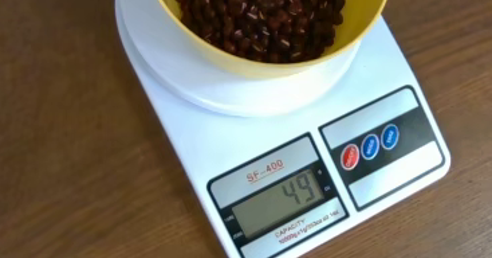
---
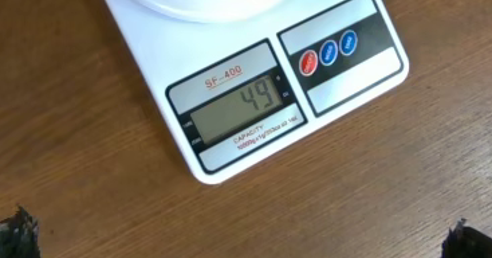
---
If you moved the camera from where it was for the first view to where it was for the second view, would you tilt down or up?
Down
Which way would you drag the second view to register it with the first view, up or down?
Down
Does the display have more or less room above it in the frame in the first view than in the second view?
More
